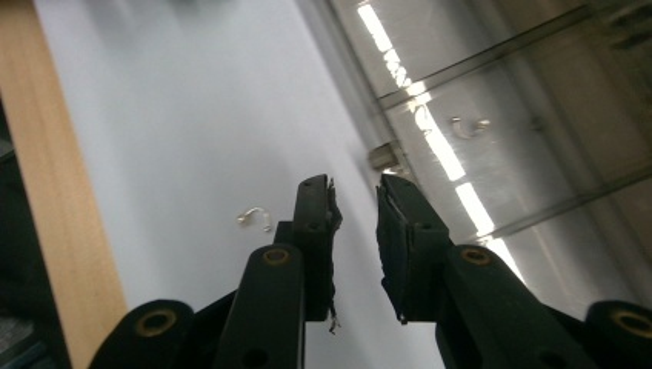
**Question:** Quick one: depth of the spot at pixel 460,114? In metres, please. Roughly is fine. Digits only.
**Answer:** 0.16

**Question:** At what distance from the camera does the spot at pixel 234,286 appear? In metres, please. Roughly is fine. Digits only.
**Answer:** 0.16

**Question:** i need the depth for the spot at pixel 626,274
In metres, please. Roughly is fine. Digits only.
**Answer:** 0.14

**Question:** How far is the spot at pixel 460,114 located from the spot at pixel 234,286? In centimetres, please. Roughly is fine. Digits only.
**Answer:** 13

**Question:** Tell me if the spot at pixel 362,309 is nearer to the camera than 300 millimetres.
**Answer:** yes

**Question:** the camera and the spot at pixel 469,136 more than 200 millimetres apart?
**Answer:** no

